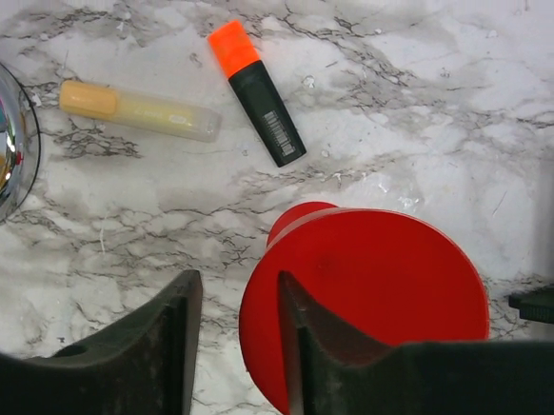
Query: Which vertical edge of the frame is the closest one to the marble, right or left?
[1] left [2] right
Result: [2] right
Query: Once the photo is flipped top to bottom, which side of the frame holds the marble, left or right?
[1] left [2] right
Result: [2] right
